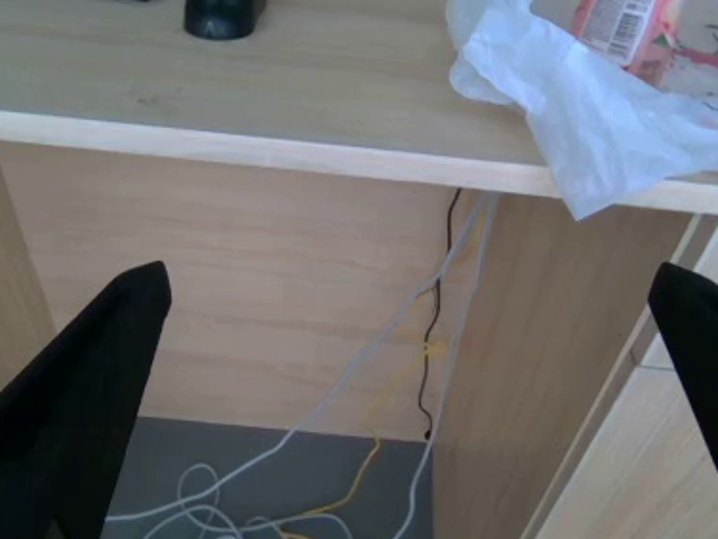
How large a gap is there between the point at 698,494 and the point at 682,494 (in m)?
0.013

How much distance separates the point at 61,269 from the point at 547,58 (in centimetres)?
92.7

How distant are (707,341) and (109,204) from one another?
0.930m

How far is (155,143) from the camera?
333mm

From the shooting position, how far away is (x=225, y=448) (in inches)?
47.84

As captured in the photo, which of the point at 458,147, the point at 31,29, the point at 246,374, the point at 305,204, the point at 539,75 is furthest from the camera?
the point at 246,374

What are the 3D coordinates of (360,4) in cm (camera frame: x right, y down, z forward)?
(0.3, -21.4, 52.1)

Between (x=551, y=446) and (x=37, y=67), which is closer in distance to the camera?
(x=37, y=67)

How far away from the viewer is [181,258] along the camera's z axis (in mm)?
992

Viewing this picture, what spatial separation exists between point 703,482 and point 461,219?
0.475 m

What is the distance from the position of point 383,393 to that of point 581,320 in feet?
2.246

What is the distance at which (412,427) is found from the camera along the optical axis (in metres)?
1.223

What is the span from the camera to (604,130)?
0.292 m

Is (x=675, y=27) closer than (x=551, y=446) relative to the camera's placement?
Yes

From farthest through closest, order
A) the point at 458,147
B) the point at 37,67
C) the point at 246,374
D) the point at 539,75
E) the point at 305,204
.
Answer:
the point at 246,374 → the point at 305,204 → the point at 37,67 → the point at 458,147 → the point at 539,75

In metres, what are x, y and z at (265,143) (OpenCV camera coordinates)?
(-0.048, -0.064, 0.330)

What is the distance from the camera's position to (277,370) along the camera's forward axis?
1.146m

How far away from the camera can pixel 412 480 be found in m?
1.178

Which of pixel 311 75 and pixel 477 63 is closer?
pixel 477 63

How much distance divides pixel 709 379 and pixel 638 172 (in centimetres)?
20.5

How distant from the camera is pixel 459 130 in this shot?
1.159 ft

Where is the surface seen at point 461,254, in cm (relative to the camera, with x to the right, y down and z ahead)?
(15.5, -2.1, 92.8)

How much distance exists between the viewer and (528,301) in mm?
685
